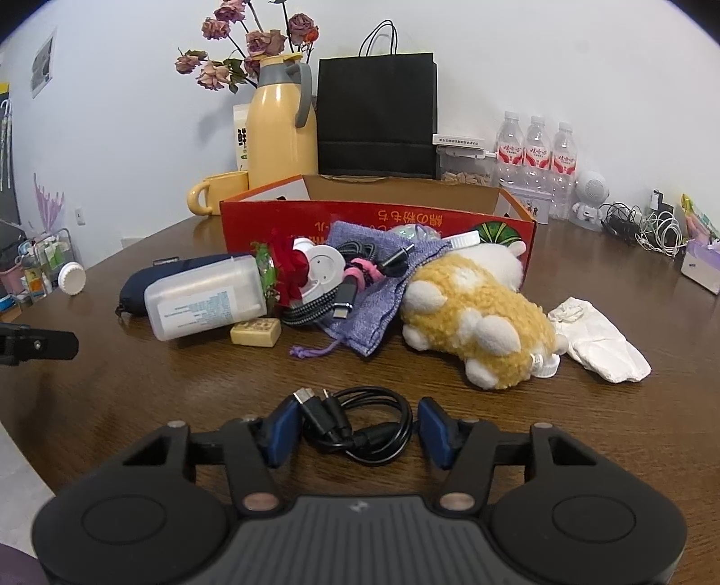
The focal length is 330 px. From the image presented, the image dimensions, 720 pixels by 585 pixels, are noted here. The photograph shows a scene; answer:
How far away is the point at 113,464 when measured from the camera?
0.057 metres

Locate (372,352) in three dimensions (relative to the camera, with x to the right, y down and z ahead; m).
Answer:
(0.008, 0.019, 0.218)

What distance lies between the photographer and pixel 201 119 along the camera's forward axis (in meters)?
0.787

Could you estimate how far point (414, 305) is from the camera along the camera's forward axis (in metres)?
0.195

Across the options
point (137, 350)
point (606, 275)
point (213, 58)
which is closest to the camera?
point (137, 350)

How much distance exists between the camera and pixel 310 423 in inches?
5.82

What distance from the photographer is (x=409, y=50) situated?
569 millimetres

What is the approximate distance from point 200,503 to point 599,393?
0.228 m

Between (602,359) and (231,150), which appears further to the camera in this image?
(231,150)

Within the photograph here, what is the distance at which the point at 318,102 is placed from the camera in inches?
23.72

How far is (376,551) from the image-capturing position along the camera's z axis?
0.145 feet

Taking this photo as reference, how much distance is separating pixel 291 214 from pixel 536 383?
0.264 m

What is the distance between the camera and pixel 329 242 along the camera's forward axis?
1.001 ft

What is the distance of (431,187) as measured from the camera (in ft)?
1.559

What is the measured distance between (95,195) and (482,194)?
5.030 ft

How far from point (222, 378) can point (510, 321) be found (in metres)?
0.172

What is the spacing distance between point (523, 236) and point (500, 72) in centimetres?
57.3

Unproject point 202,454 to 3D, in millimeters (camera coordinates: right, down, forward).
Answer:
(-46, 38, 84)

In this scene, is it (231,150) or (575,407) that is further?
(231,150)

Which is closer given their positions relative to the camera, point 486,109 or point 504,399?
point 504,399

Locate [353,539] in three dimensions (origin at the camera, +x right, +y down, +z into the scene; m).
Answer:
(-0.001, 0.035, 0.047)

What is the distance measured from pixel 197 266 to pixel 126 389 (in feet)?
0.444

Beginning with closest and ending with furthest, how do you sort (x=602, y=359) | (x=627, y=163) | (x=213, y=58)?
1. (x=602, y=359)
2. (x=627, y=163)
3. (x=213, y=58)
